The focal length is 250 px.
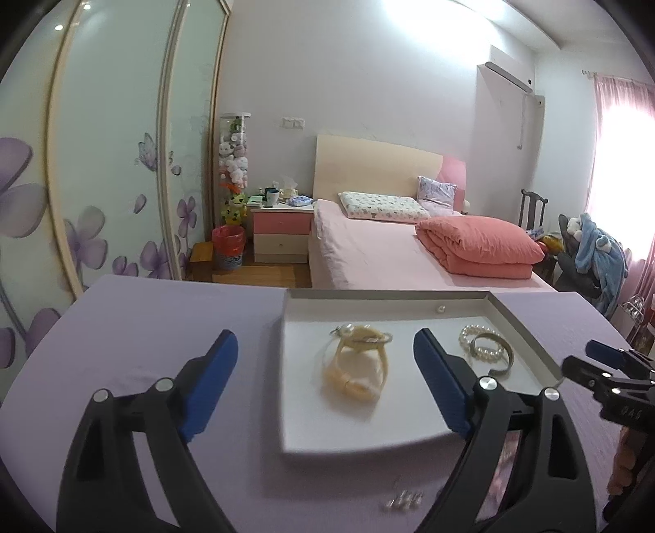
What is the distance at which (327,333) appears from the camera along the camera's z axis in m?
0.30

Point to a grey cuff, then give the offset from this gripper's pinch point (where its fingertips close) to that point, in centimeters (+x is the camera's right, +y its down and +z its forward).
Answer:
[487, 349], offset (22.1, 7.7, 14.9)

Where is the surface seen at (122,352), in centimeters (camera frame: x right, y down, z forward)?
(-24.1, 10.0, 21.1)

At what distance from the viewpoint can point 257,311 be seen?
322 millimetres

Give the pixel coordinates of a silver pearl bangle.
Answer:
(346, 329)

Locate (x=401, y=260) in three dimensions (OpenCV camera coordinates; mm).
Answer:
(391, -39, 1270)

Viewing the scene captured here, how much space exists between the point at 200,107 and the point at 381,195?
5.423 ft

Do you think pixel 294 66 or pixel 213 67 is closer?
pixel 213 67

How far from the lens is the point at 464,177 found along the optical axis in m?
2.14

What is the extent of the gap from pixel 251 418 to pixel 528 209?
119.21 inches

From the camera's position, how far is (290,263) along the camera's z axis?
202.8cm

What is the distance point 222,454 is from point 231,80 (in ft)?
7.76

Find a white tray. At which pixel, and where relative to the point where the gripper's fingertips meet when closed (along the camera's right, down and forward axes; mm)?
(311, 427), offset (-13, 102, 55)

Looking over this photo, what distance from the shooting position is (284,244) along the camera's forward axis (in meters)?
1.96

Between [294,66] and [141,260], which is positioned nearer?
[141,260]

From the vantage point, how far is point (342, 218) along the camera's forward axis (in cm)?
175.0

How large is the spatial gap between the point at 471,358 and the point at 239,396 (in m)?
0.27

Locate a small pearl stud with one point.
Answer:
(403,502)

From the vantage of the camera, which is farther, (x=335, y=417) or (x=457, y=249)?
(x=457, y=249)

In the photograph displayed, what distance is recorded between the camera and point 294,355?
0.26 meters

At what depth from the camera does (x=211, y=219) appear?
2042 mm
